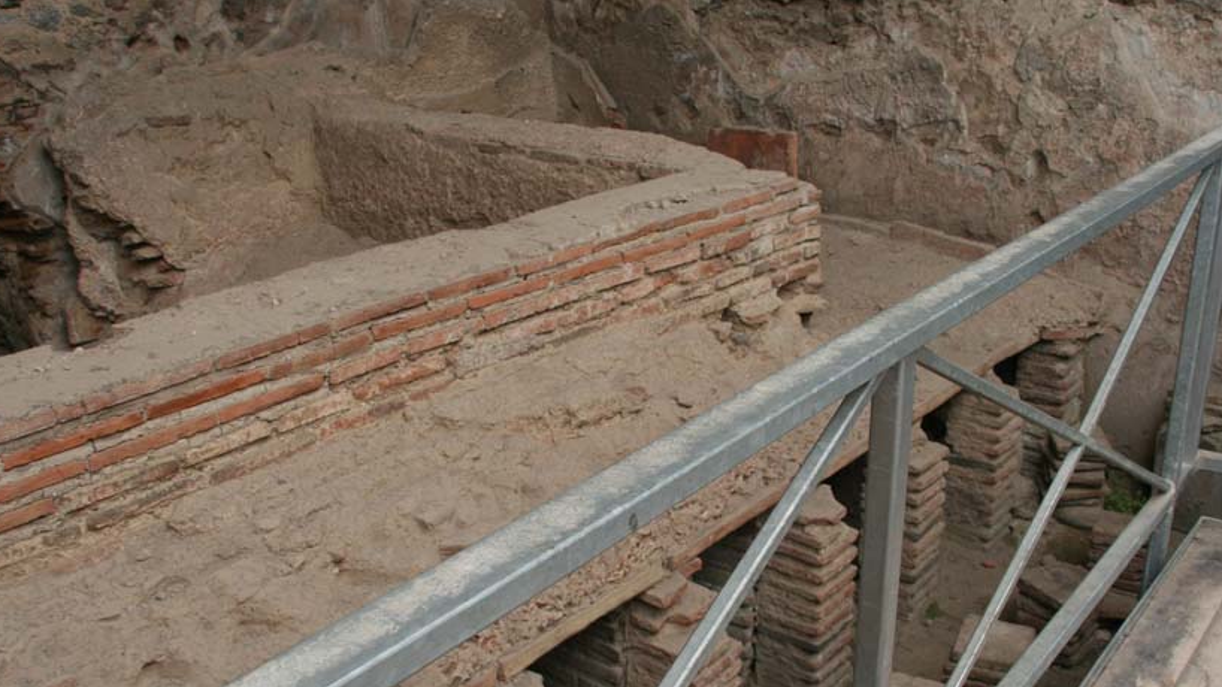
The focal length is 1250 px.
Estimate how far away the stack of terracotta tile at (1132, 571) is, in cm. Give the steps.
Opposite edges: (1117, 511), (1117, 592)
True span ≈ 33.9 cm
Span in the image = 592 − 511 = 81 px
Distance from the camera = focal length × true span / span in the image = 1250 × 33.9 / 81 = 523.1 cm
